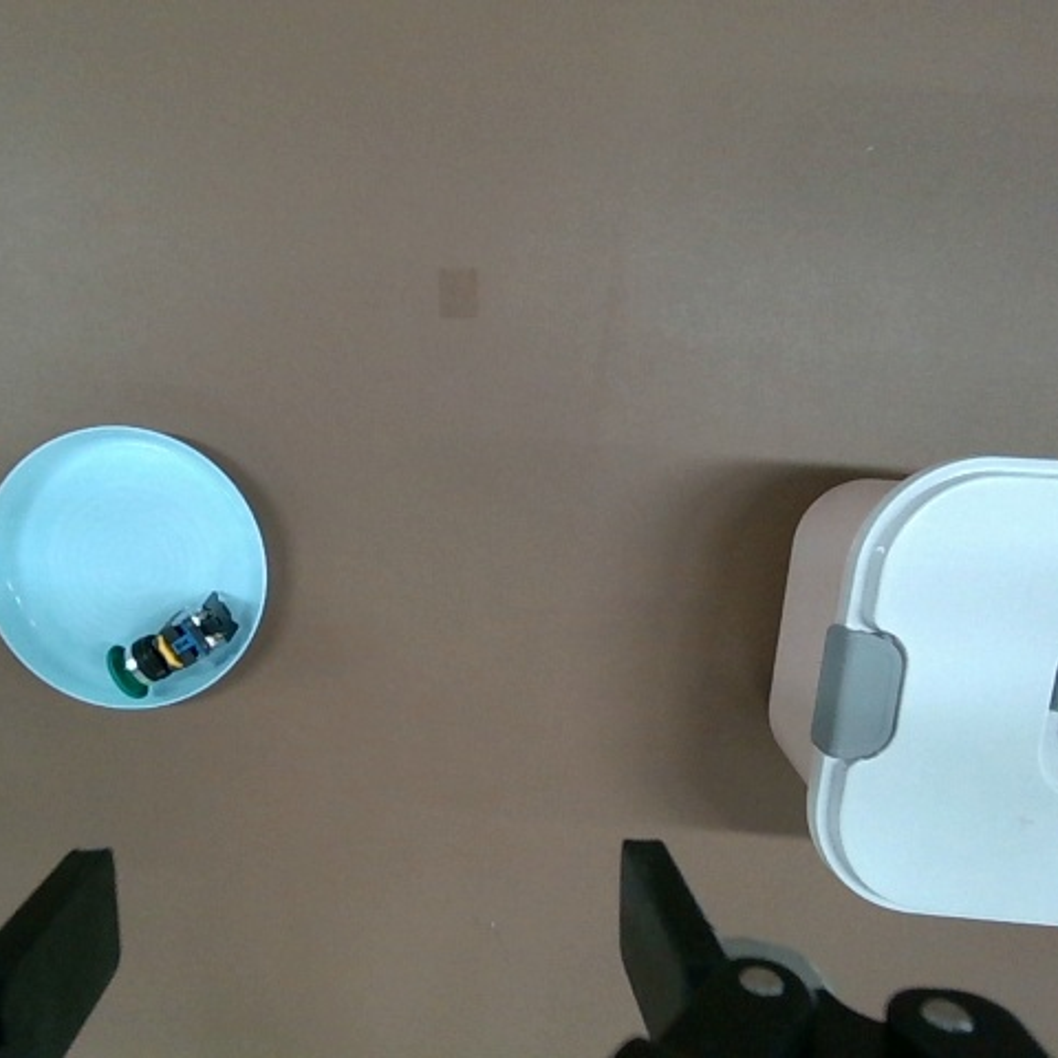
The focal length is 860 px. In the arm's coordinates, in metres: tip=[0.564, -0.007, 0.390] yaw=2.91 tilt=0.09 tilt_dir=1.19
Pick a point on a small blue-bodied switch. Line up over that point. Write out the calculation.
Small blue-bodied switch: at (184, 642)
Going straight down, the gripper lands at: (420, 524)
Gap right in the image ~ -0.147 m
Gap up in the image ~ -0.065 m
Image right, in the arm's axes = (cos(yaw), sin(yaw)) = (cos(2.91), sin(2.91)) = (-0.973, 0.230)
Image up, in the arm's axes = (-sin(yaw), cos(yaw)) = (-0.230, -0.973)
Move = gap right * image right + gap up * image up = -0.147 * (-0.973, 0.230) + (-0.065) * (-0.230, -0.973) = (0.158, 0.029) m
Goal = tip + move = (0.564, -0.007) + (0.158, 0.029) = (0.722, 0.022) m
Length of the move = sqrt(0.158**2 + 0.029**2) = 0.161 m
Lined up to begin with (within 0.02 m)? 0.161 >= 0.02, so no
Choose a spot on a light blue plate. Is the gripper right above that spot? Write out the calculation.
Light blue plate: at (93, 516)
Going straight down, the gripper lands at: (420, 524)
Gap right in the image ~ -0.211 m
Gap up in the image ~ 0.009 m
Image right, in the arm's axes = (cos(yaw), sin(yaw)) = (cos(2.91), sin(2.91)) = (-0.973, 0.230)
Image up, in the arm's axes = (-sin(yaw), cos(yaw)) = (-0.230, -0.973)
Move = gap right * image right + gap up * image up = -0.211 * (-0.973, 0.230) + 0.009 * (-0.230, -0.973) = (0.203, -0.057) m
Goal = tip + move = (0.564, -0.007) + (0.203, -0.057) = (0.767, -0.064) m
Length of the move = sqrt(0.203**2 + (-0.057)**2) = 0.211 m
Lined up (within 0.02 m)? 0.211 >= 0.02, so no
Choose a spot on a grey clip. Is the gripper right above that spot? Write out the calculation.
Grey clip: at (858, 688)
Going straight down, the gripper lands at: (420, 524)
Gap right in the image ~ 0.215 m
Gap up in the image ~ -0.059 m
Image right, in the arm's axes = (cos(yaw), sin(yaw)) = (cos(2.91), sin(2.91)) = (-0.973, 0.230)
Image up, in the arm's axes = (-sin(yaw), cos(yaw)) = (-0.230, -0.973)
Move = gap right * image right + gap up * image up = 0.215 * (-0.973, 0.230) + (-0.059) * (-0.230, -0.973) = (-0.196, 0.107) m
Goal = tip + move = (0.564, -0.007) + (-0.196, 0.107) = (0.368, 0.100) m
Length of the move = sqrt((-0.196)**2 + 0.107**2) = 0.223 m
Lined up (within 0.02 m)? 0.223 >= 0.02, so no
